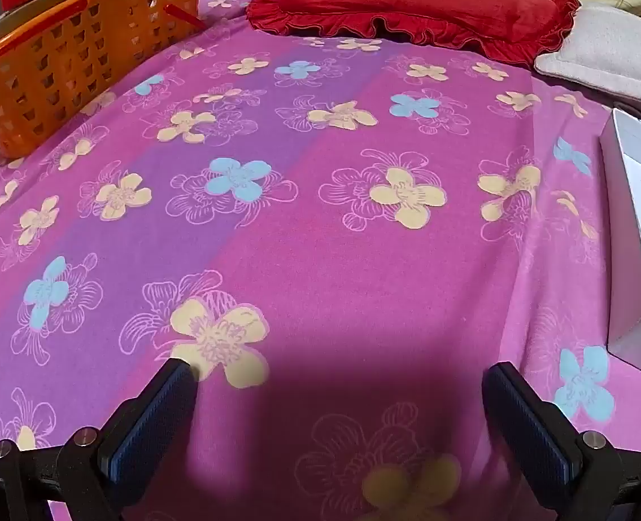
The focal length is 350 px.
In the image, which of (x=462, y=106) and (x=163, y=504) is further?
(x=462, y=106)

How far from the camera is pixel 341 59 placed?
277mm

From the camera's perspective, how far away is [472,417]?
9.9cm

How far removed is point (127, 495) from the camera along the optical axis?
0.193 feet

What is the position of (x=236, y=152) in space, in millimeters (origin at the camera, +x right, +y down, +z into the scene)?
(-49, -63, 191)

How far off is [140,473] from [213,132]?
0.644ft

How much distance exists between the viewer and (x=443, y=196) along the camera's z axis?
16.3cm

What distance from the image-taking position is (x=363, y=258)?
0.142 m

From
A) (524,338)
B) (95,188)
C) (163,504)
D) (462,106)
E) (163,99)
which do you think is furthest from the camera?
(163,99)

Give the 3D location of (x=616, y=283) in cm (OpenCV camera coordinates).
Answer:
(13.5, 0.9, 11.7)

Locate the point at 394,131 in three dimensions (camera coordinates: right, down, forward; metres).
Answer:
(0.044, -0.079, 0.199)

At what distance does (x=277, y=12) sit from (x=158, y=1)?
16.1 centimetres

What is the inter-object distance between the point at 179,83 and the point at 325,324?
0.856ft

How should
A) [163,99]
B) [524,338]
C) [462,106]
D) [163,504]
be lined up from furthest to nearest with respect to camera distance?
[163,99]
[462,106]
[524,338]
[163,504]

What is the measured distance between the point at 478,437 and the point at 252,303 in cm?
9.5

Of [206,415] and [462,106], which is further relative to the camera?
[462,106]

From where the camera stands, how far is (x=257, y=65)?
276 millimetres

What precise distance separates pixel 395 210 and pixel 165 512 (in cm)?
15.5

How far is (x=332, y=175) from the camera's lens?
0.174 metres

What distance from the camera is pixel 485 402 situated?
0.101 meters

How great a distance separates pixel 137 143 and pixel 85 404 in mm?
176

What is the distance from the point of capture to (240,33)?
34.9 centimetres

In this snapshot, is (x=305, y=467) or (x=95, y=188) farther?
(x=95, y=188)
